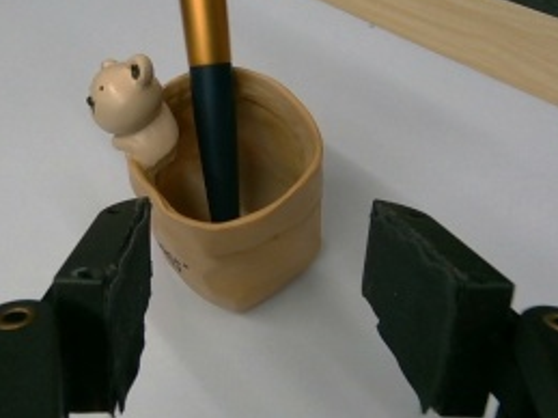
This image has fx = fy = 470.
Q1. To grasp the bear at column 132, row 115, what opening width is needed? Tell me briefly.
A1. About 2.3cm across.

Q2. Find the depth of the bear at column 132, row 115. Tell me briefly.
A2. Around 15.9cm.

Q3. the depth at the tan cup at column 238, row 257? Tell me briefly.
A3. The camera is 16.7cm from the tan cup at column 238, row 257.

